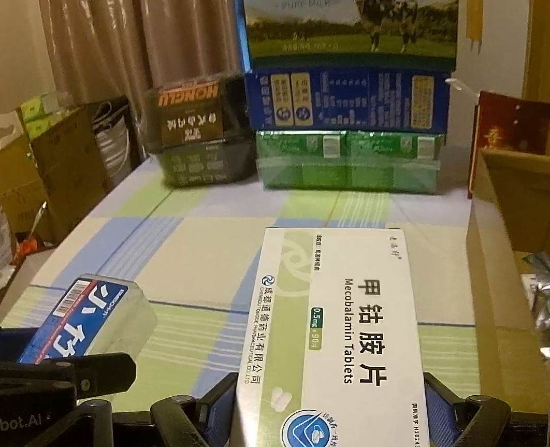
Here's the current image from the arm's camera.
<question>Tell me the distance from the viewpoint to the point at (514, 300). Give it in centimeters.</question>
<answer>19.7</answer>
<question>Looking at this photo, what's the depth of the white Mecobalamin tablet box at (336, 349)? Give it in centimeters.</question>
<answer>13.0</answer>
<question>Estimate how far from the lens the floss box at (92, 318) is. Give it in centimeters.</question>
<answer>17.8</answer>
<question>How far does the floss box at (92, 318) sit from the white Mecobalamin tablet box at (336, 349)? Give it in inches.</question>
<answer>4.9</answer>
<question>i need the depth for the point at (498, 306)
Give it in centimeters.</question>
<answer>23.7</answer>
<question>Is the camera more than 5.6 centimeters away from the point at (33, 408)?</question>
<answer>Yep</answer>
